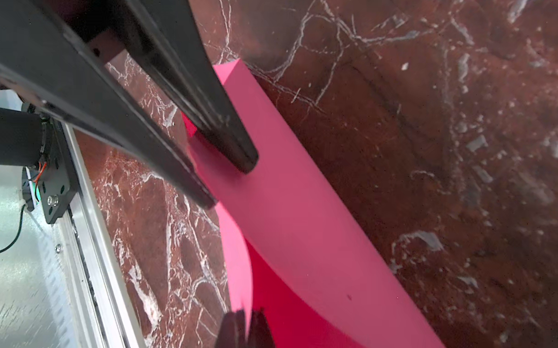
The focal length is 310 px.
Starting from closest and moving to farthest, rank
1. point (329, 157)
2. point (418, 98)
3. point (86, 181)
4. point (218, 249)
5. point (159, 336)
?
point (418, 98)
point (329, 157)
point (218, 249)
point (159, 336)
point (86, 181)

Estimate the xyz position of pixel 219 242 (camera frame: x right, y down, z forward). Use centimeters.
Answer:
(-4.2, 4.3, 21.3)

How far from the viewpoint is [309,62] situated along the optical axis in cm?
18.1

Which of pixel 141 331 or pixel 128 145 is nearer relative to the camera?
pixel 128 145

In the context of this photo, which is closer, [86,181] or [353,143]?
[353,143]

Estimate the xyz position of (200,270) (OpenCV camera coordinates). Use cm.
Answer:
(-5.7, 6.4, 22.1)

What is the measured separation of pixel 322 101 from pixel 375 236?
71 millimetres

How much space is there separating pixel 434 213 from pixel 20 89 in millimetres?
165

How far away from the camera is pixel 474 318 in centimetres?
14.0

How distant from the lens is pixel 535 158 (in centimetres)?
13.1

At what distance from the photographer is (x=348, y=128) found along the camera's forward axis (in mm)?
168

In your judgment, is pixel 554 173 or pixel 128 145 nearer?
pixel 128 145

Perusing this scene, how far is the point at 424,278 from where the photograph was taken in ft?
0.489

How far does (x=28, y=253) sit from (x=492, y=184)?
0.491 meters

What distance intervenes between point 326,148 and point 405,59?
0.181ft

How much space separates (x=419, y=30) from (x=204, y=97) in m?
0.116

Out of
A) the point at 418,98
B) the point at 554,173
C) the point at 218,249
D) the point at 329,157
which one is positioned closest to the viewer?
the point at 554,173

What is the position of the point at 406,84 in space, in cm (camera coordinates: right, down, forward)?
(5.9, -4.0, 15.4)

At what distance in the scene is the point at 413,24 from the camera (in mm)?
153

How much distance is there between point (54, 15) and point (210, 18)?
0.569 ft

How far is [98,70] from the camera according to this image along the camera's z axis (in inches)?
2.86

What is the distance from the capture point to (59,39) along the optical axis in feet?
0.222

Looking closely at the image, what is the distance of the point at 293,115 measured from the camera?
0.606ft
